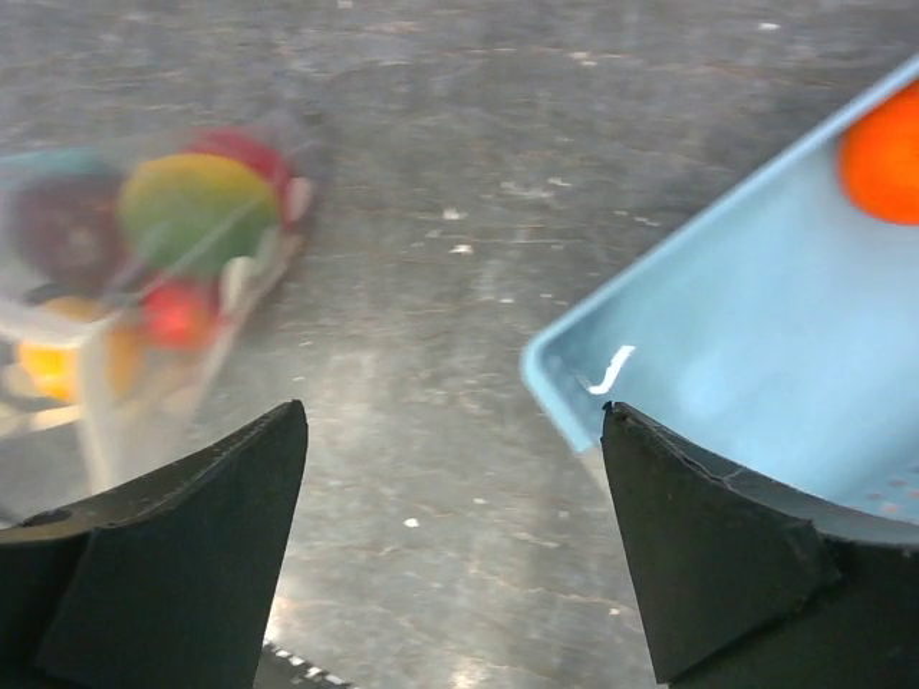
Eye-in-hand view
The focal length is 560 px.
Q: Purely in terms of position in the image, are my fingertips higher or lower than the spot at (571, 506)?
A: higher
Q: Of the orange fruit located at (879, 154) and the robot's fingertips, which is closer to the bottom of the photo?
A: the robot's fingertips
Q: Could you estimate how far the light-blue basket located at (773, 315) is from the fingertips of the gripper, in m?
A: 0.284 m
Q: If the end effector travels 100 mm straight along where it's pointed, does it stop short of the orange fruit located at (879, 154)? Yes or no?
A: yes
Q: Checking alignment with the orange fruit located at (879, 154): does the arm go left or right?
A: right
